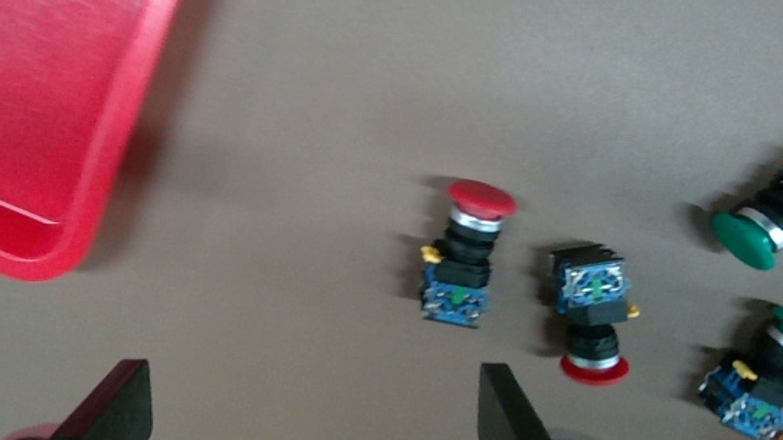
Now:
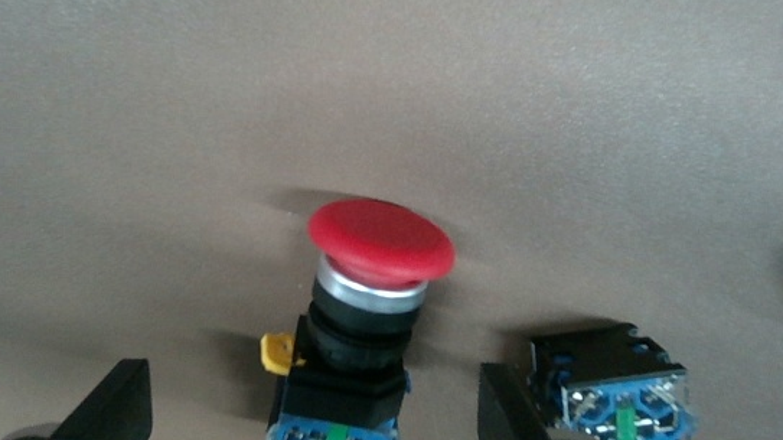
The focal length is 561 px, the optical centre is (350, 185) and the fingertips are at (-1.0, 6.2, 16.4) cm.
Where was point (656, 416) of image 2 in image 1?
[611, 283]
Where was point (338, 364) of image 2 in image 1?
[461, 257]
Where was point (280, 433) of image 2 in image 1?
[431, 292]
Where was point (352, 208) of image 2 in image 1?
[465, 185]
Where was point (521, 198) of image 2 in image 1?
[545, 180]
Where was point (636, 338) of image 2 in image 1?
[604, 249]
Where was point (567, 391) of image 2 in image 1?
[569, 271]
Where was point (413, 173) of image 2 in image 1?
[493, 168]
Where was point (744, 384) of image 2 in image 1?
[659, 273]
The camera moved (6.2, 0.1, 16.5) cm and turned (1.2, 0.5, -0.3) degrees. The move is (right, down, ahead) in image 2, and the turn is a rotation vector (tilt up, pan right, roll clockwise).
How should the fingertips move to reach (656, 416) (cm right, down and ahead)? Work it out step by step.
Same point in image 1: (611, 283)
Lens distortion: small
Corrected for the turn = (611, 283) rotated by (-1.2, -0.5, 0.3) degrees = (606, 296)
Shift in y = 296 − 416 = -120 px
Pixels from centre = 296 − 185 = 111 px
Depth = (focal length × move down − pixels from centre × move ahead) / shift = (561 × 0.1 − 111 × 16.5) / (-120) = (56.1 − 1831.5) / (-120) = -1775.4 / (-120) = 14.8 cm
Right of the camera ≈ 8.2 cm
Down from the camera ≈ 6.2 cm
From the fingertips = (right, down, depth) − fingertips = (8.2, 6.2, 14.8) − (-1.0, 6.2, 16.4) = (9.2, 0.0, -1.6) cm
Is that point where the fingertips would close? no
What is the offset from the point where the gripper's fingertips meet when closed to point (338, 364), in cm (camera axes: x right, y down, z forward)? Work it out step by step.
Same point in image 1: (461, 257)
Lens distortion: small
Corrected for the turn = (461, 257) rotated by (-1.2, -0.5, 0.3) degrees = (456, 269)
Shift in x = 456 − 338 = 118 px
Pixels from centre = 456 − 350 = 106 px
Depth = (focal length × move right − pixels from centre × move ahead) / shift = (561 × 6.2 − 106 × 16.5) / 118 = (3478.2 − 1749) / 118 = 1729.2 / 118 = 14.7 cm
Right of the camera = (x − centre x) × depth / focal length = (338 − 350) × 14.7 / 561 = -0.3 cm
Down from the camera = (y − centre y) × depth / focal length = (364 − 185) × 14.7 / 561 = 4.7 cm
From the fingertips = (right, down, depth) − fingertips = (-0.3, 4.7, 14.7) − (-1.0, 6.2, 16.4) = (0.7, -1.5, -1.7) cm
Is that point where the fingertips would close? maybe
